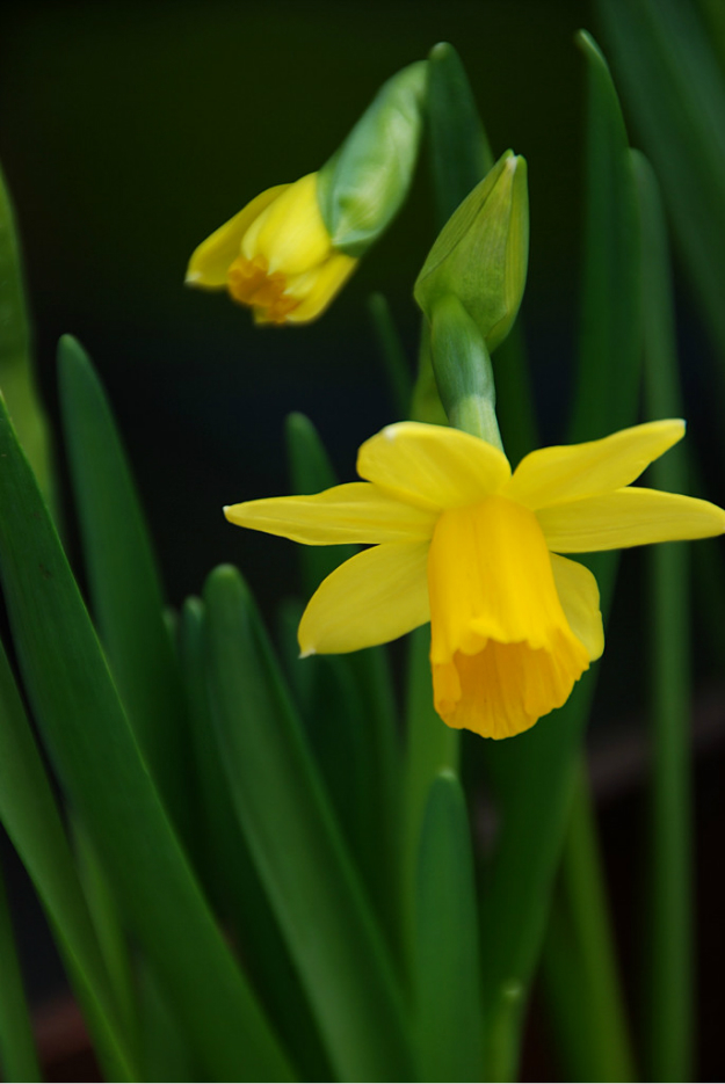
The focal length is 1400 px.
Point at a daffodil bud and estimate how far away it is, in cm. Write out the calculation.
Location: (318, 216)
Endpoints: (237, 299), (425, 63)
Span in the image = √((425 − 237)² + (299 − 63)²) = 302 px
Real span ≈ 3.5 cm
Depth = focal length × real span / span in the image = 1400 × 3.5 / 302 = 16.2 cm
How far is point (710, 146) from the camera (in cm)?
20.0
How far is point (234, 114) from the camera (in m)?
0.28
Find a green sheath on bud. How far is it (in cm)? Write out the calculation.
Location: (483, 253)
Endpoints: (487, 348), (510, 151)
Span in the image = √((510 − 487)² + (348 − 151)²) = 198 px
Real span ≈ 2.1 cm
Depth = focal length × real span / span in the image = 1400 × 2.1 / 198 = 14.8 cm
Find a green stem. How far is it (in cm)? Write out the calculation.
Location: (420, 757)
Endpoints: (411, 947), (427, 625)
Span in the image = √((427 − 411)² + (947 − 625)²) = 322 px
Real span ≈ 4.4 cm
Depth = focal length × real span / span in the image = 1400 × 4.4 / 322 = 19.1 cm
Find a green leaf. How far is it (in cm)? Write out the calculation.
Location: (555, 737)
Endpoints: (498, 1078), (595, 48)
Span in the image = √((595 − 498)² + (1078 − 48)²) = 1035 px
Real span ≈ 14.5 cm
Depth = focal length × real span / span in the image = 1400 × 14.5 / 1035 = 19.6 cm
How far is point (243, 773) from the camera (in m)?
0.18
